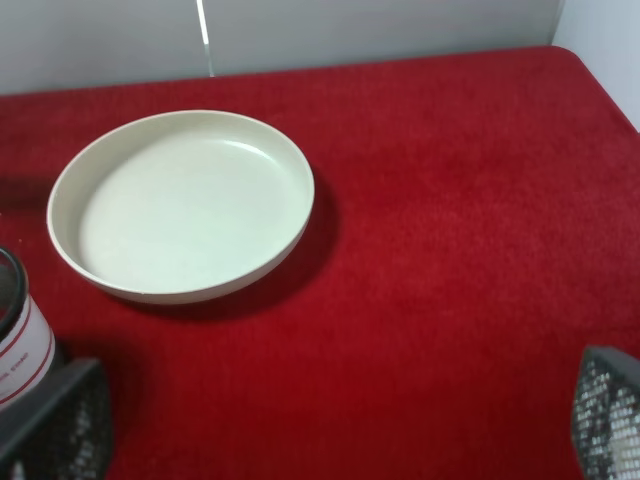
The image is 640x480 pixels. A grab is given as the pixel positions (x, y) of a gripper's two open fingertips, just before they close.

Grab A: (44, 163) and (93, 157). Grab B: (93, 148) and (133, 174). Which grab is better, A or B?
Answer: B

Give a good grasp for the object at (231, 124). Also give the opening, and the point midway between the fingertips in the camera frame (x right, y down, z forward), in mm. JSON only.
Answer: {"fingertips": [[256, 182], [317, 157]], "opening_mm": 63, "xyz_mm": [-31, -64, 547]}

